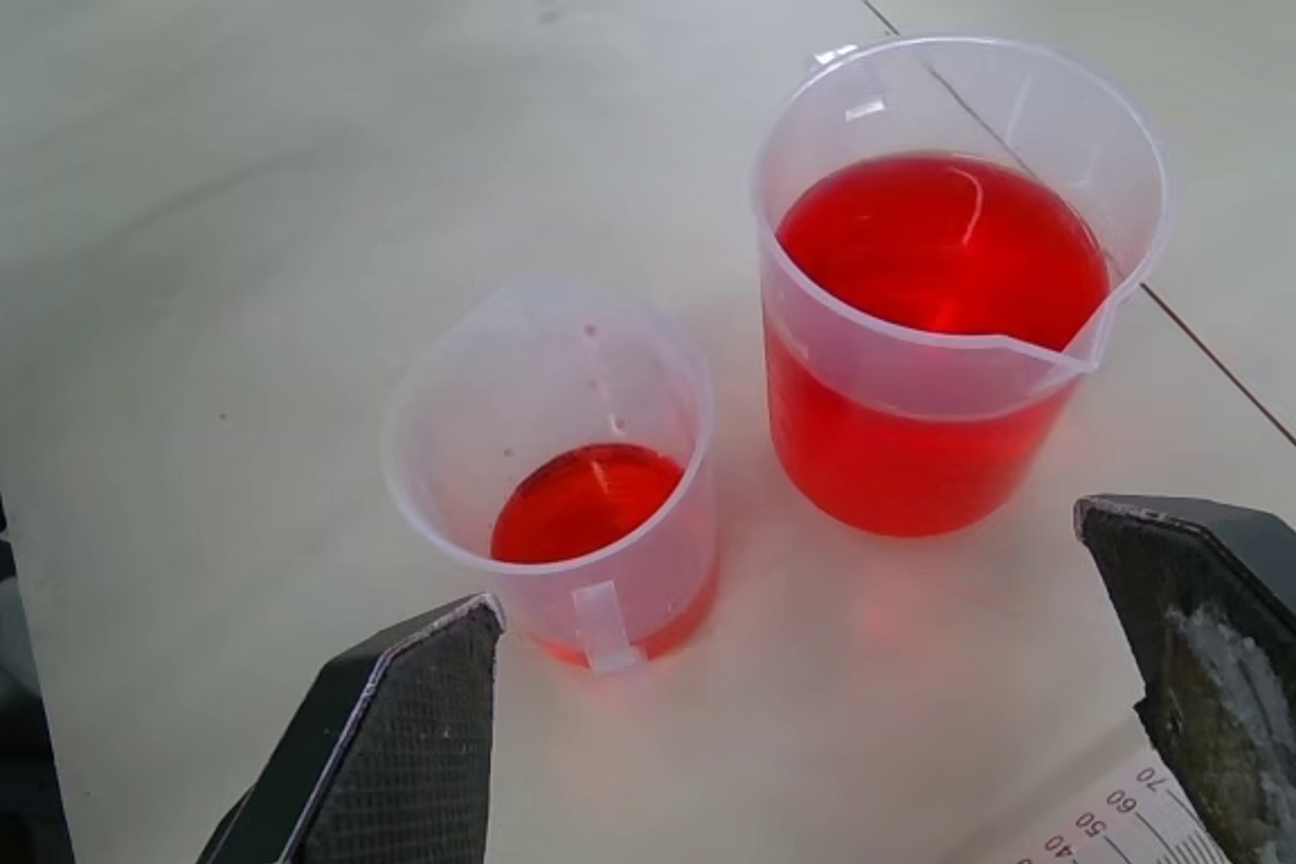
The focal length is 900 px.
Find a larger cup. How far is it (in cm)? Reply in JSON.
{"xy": [907, 428], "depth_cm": 21.5}
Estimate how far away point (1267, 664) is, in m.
0.068
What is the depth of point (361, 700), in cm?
7.2
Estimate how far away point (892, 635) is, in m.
0.262
